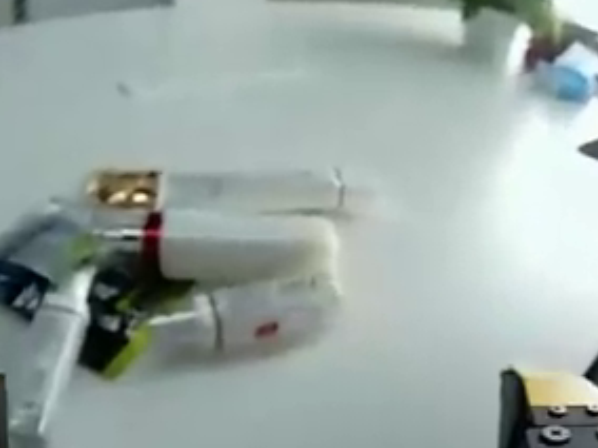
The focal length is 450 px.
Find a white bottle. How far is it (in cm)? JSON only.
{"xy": [274, 312], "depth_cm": 25.6}
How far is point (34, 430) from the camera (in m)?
0.179
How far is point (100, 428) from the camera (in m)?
0.209
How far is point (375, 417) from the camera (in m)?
0.222
